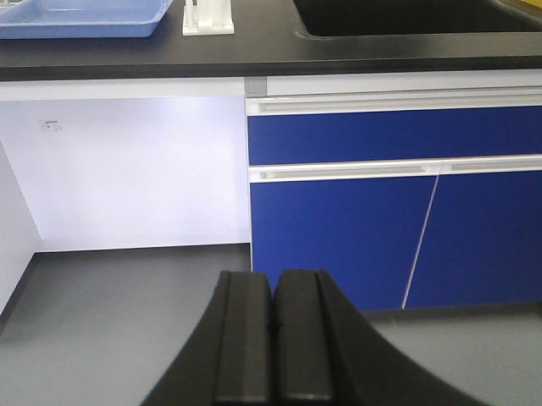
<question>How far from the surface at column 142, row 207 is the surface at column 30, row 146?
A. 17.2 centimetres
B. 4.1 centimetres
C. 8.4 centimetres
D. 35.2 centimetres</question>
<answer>D.</answer>
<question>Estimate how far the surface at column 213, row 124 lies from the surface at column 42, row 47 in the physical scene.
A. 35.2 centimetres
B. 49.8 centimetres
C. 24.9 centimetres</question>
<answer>B.</answer>
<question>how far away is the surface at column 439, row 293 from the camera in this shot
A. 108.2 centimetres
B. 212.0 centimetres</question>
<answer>A.</answer>
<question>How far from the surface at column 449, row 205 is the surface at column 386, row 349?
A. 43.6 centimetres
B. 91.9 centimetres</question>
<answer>B.</answer>
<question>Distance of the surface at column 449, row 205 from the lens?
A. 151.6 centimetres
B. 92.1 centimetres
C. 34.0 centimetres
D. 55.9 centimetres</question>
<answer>B.</answer>
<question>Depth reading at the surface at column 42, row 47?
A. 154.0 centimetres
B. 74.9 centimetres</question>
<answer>B.</answer>
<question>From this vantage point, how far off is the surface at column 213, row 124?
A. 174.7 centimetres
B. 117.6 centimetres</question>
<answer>B.</answer>
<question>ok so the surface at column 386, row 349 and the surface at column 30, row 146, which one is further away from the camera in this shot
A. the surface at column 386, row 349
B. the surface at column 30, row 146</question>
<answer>B.</answer>
